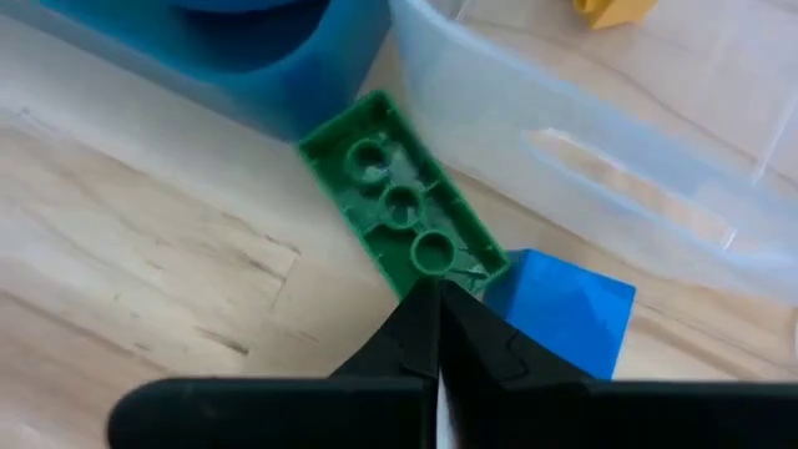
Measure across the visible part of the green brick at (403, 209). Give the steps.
Real size ≈ 3.1 cm
Opposite edges: (361, 241), (447, 177)
Size in the image = √((447 - 361)² + (241 - 177)²) = 107 px
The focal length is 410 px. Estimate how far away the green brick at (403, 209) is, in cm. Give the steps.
Distance = focal length · real size / size in the image = 410 · 3.1 / 107 = 11.9 cm
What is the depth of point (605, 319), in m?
0.104
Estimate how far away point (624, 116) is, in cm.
14.2
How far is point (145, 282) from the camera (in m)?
0.134
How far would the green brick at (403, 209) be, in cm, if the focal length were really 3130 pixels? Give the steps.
Distance = focal length · real size / size in the image = 3130 · 3.1 / 107 = 90.7 cm
